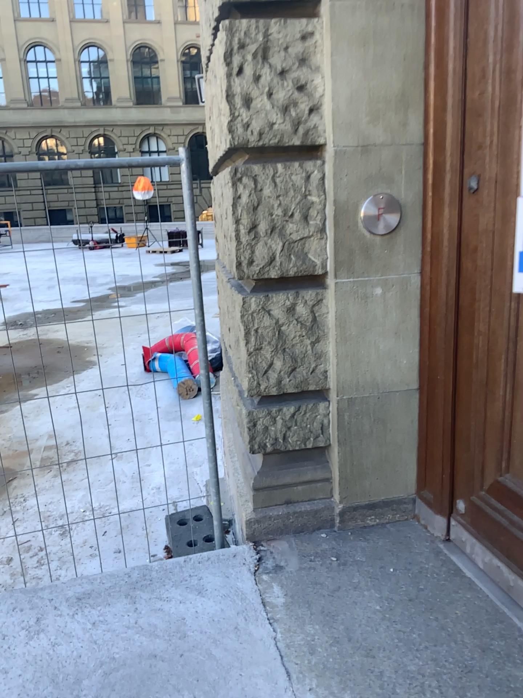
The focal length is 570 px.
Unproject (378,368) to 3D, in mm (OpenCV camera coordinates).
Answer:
(509, 115, 2473)

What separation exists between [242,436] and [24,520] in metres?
1.50

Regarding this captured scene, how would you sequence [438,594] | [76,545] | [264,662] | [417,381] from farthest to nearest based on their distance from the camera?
1. [76,545]
2. [417,381]
3. [438,594]
4. [264,662]

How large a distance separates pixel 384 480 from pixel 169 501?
1.42m

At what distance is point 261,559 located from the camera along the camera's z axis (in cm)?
243

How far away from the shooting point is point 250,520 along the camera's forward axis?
2.58 metres

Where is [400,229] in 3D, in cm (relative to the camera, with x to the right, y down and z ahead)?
(57, -46, 234)

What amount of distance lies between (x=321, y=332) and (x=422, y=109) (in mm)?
957

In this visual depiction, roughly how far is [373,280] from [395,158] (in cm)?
49

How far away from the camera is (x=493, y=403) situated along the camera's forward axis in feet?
6.90

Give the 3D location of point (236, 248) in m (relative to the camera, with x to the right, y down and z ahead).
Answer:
(-0.10, -0.38, 2.37)

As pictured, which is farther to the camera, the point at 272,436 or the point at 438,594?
the point at 272,436

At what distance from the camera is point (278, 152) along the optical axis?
7.45ft

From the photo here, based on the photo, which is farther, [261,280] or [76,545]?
[76,545]

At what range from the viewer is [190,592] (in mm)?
2270

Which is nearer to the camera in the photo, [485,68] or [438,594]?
[485,68]

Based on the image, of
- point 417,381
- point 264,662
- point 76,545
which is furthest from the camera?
point 76,545

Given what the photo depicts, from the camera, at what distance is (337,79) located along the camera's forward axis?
218 centimetres

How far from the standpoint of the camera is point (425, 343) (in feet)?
8.09

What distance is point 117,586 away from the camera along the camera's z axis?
2330 millimetres

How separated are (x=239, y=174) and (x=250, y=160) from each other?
7 centimetres

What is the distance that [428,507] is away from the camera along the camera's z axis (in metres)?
2.56

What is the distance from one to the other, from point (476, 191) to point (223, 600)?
1.77 meters
